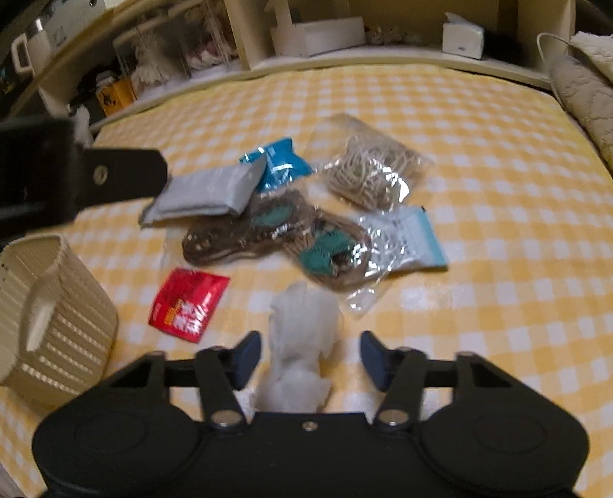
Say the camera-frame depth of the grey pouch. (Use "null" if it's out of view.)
268 millimetres

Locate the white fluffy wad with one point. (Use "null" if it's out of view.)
300,344

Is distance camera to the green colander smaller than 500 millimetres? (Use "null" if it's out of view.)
null

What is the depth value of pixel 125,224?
300 millimetres

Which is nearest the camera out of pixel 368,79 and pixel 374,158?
pixel 374,158

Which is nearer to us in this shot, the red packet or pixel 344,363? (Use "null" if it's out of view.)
pixel 344,363

